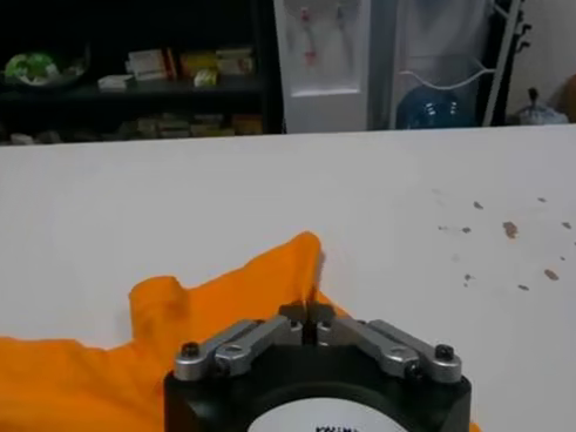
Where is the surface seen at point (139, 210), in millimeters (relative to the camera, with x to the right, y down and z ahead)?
(-127, -4, 329)

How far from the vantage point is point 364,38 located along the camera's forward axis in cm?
123.6

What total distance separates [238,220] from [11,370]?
17.0 cm

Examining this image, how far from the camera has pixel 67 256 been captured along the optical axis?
0.291 meters

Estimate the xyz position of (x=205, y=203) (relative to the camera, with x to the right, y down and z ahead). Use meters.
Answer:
(-0.069, -0.010, 0.328)

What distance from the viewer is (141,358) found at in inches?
9.09

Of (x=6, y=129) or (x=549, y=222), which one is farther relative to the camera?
(x=6, y=129)

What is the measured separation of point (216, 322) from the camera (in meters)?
0.249

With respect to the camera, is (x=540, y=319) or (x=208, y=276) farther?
(x=208, y=276)

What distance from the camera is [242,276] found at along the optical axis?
0.251m

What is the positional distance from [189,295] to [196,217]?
8.2 cm

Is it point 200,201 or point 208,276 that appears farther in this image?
point 200,201

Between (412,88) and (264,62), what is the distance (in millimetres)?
565

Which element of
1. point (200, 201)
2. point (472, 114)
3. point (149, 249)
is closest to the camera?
point (149, 249)

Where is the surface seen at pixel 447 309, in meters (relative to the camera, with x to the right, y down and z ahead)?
(0.092, 0.054, 0.224)

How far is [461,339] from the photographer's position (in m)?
0.208

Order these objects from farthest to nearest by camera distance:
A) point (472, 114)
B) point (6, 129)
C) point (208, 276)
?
point (6, 129), point (472, 114), point (208, 276)

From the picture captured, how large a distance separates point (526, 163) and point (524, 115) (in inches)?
53.84

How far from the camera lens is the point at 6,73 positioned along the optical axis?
154.6cm

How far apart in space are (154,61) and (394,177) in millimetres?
1545

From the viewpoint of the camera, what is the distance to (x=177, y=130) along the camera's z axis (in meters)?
1.754

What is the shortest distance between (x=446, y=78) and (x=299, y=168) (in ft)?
4.861

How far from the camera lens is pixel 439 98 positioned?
1416 millimetres
